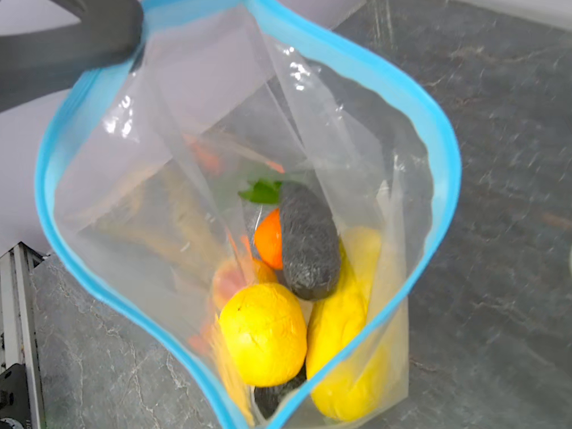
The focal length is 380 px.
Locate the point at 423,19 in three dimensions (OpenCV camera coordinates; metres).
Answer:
(0.180, -0.245, 0.566)

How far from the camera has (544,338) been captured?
0.991 feet

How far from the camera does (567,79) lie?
43.2cm

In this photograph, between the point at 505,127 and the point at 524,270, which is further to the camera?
the point at 505,127

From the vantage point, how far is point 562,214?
352mm

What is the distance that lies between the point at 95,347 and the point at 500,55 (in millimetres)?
565

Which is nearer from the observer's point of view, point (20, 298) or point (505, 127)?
point (505, 127)

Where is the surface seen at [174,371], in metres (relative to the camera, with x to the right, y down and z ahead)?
(-0.116, 0.152, 0.374)

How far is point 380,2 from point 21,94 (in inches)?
24.06

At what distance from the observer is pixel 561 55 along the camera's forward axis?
0.453 m

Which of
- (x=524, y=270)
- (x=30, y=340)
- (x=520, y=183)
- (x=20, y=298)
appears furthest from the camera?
(x=20, y=298)

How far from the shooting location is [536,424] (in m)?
0.273

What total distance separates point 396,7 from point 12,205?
2.107 feet

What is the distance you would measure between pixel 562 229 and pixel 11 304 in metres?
0.656

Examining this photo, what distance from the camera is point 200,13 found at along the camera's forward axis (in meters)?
0.141

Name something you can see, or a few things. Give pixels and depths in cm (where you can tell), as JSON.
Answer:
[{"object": "food", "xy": [263, 332]}, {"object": "zipper", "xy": [44, 187], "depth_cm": 11.8}]

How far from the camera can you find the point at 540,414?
27.5cm

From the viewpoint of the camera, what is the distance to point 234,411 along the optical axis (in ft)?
0.269
